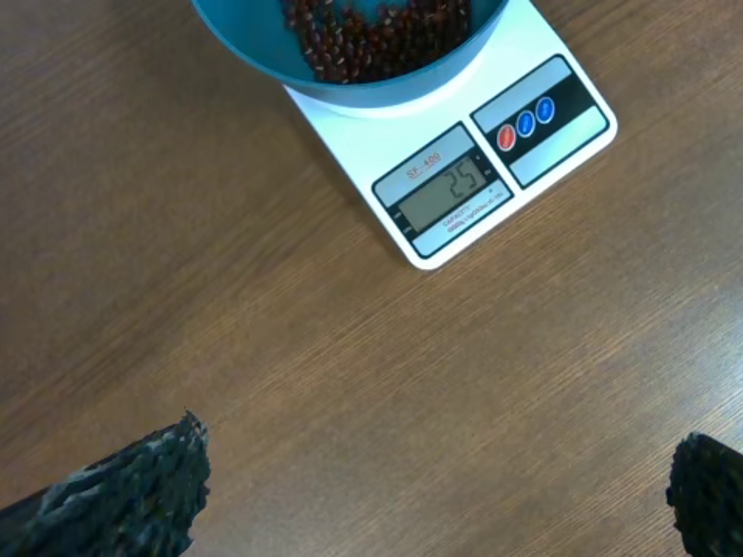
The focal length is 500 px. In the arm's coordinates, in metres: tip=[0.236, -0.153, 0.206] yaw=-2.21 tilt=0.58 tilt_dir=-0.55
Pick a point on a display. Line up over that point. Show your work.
Display: pixel (446, 195)
Where the gripper would land: (465, 375)
Gap right in the image ≈ -0.011 m
Gap up in the image ≈ 0.107 m
Image right, in the arm's axes = (cos(yaw), sin(yaw)) = (cos(-2.21), sin(-2.21)) = (-0.597, -0.803)
Image up, in the arm's axes = (-sin(yaw), cos(yaw)) = (0.803, -0.597)
Move = gap right * image right + gap up * image up = -0.011 * (-0.597, -0.803) + 0.107 * (0.803, -0.597) = (0.092, -0.055) m
Target = tip + move = (0.236, -0.153) + (0.092, -0.055) = (0.328, -0.208) m
Length of the move = sqrt(0.092^2 + (-0.055)^2) = 0.107 m
Lined up before moving (within 0.02 m)? 0.107 >= 0.02, so no
